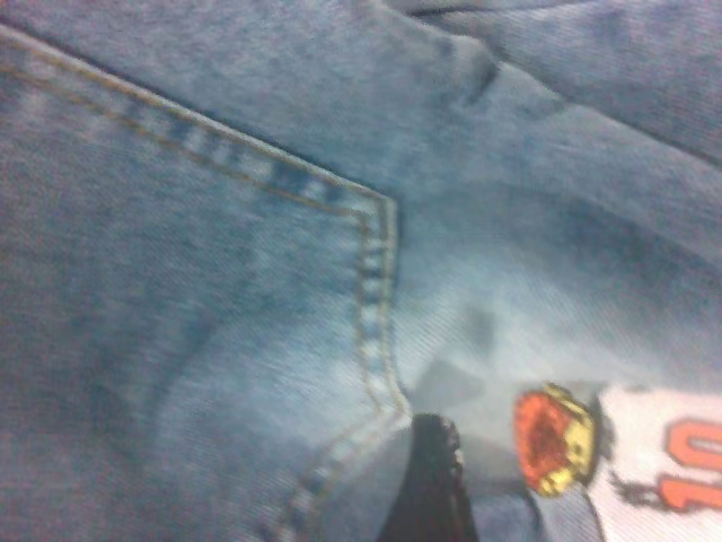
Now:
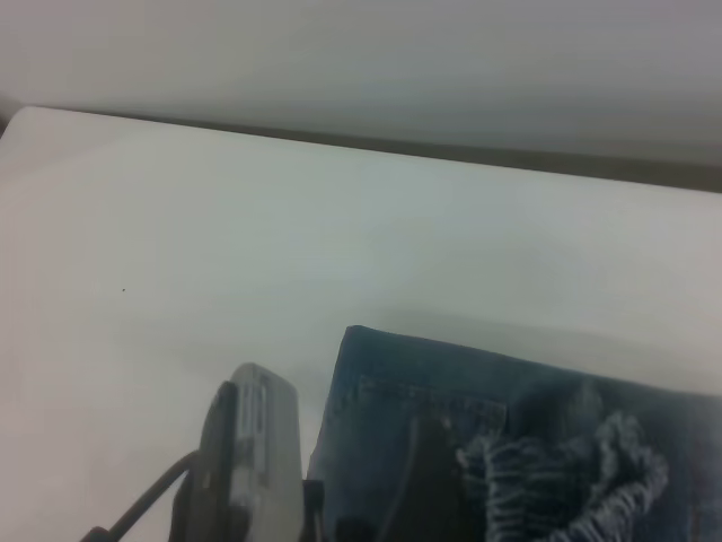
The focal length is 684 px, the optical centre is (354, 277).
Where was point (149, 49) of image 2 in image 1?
out of view
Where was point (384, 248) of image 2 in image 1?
out of view
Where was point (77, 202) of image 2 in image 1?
out of view
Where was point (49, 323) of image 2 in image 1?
out of view
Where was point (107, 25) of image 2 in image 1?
out of view
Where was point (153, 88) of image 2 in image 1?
out of view
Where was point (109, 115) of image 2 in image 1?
out of view
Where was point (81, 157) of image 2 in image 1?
out of view
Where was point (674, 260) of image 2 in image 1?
out of view
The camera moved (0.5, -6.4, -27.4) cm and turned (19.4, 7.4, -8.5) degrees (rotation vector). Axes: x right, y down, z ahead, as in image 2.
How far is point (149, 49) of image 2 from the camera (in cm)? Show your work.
Match in image 1: out of view, so can't triangulate
Estimated depth: about 62.7 cm
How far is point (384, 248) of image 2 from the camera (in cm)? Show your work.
Match in image 1: out of view, so can't triangulate
Estimated depth: about 52.9 cm
